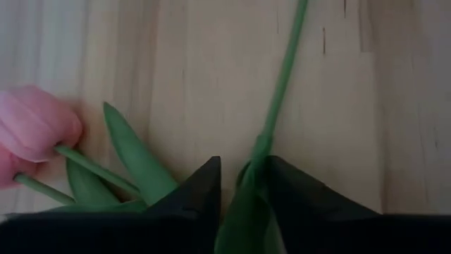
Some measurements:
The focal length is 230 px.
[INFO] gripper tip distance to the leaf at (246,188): 1.0 cm
